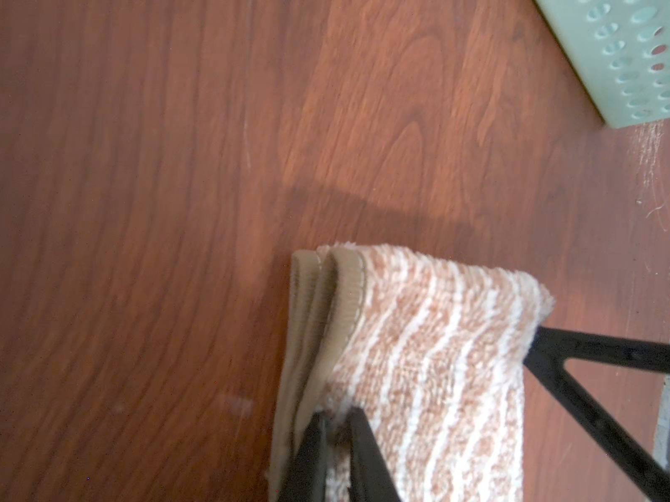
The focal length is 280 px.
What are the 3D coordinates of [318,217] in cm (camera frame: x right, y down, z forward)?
(-0.6, -1.1, 9.6)

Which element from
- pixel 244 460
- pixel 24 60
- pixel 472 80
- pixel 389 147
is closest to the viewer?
pixel 24 60

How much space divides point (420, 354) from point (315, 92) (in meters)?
0.091

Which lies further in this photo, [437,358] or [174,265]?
[437,358]

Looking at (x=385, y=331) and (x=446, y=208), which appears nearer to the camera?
(x=385, y=331)

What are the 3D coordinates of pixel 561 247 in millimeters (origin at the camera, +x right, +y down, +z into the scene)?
(159, -2, 193)

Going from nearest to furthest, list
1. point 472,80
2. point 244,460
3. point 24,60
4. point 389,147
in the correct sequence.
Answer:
1. point 24,60
2. point 244,460
3. point 389,147
4. point 472,80

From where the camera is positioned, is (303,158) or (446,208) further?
(446,208)

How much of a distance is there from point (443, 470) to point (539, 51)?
0.695ft

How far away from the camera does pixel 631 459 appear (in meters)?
0.094

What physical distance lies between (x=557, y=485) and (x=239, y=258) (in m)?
0.295

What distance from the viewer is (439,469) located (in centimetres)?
10.3

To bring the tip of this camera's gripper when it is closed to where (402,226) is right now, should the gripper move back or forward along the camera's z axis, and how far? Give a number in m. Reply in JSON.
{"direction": "forward", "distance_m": 0.022}

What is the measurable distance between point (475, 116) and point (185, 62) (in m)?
0.125

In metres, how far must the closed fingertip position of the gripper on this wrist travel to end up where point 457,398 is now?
0.046

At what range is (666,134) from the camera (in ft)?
1.035

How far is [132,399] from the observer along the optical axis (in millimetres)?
72

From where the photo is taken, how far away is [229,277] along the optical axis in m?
0.082

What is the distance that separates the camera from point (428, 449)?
0.101 m

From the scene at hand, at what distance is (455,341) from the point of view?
10.2 centimetres

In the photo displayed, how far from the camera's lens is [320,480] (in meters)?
0.065

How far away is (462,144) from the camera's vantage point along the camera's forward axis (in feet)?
0.438

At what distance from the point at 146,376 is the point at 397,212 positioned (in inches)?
3.78

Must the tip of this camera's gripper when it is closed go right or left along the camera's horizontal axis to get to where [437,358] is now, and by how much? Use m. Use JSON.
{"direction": "right", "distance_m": 0.035}

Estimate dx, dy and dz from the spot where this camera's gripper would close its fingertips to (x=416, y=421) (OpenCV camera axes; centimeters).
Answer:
(2.6, 0.5, 0.4)

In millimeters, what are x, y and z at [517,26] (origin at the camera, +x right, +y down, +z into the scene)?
(99, -113, 151)

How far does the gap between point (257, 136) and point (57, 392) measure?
7.6cm
